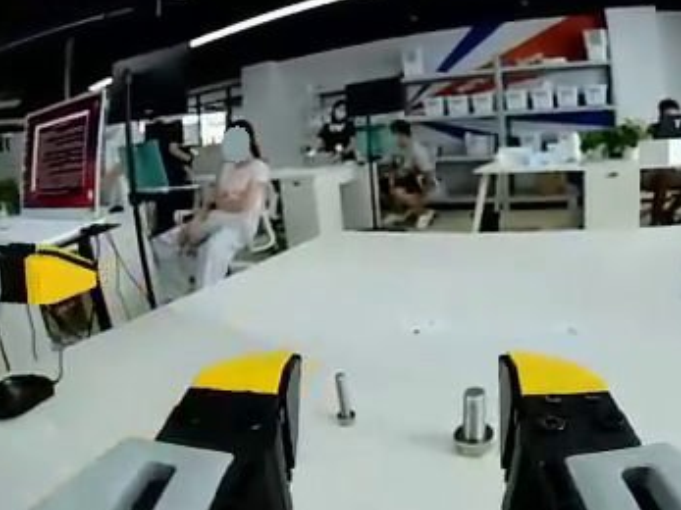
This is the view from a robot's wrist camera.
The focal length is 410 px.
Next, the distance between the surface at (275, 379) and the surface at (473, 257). About 84.0 cm.
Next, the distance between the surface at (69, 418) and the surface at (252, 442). About 45.6 cm.
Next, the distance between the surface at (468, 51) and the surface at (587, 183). About 296.4 cm.
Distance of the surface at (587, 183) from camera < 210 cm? no
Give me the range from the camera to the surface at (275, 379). The camera is 9.9 cm from the surface at (275, 379).
